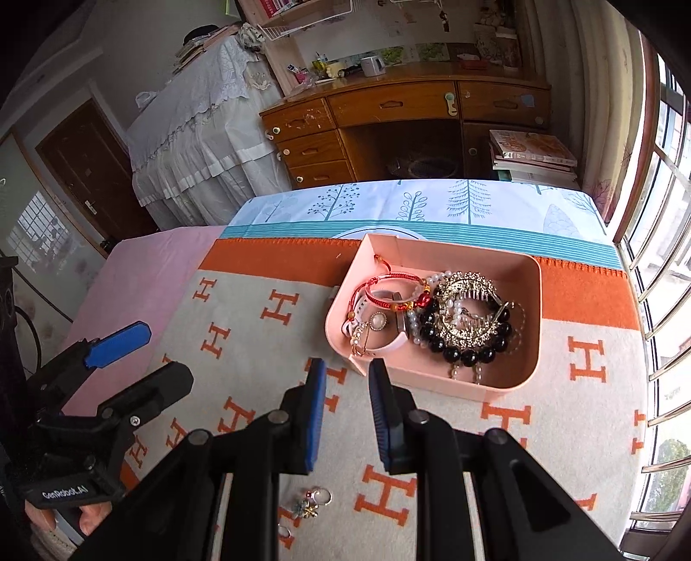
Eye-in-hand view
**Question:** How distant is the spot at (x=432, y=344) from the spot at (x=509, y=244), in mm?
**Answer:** 168

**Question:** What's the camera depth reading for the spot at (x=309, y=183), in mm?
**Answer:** 1251

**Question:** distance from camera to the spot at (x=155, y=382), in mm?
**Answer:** 96

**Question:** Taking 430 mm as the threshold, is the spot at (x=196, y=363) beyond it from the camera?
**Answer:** No

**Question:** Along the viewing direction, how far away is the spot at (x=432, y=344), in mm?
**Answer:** 216

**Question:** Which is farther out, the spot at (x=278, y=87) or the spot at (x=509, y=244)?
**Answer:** spot at (x=278, y=87)

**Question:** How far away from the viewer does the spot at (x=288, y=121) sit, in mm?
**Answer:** 957

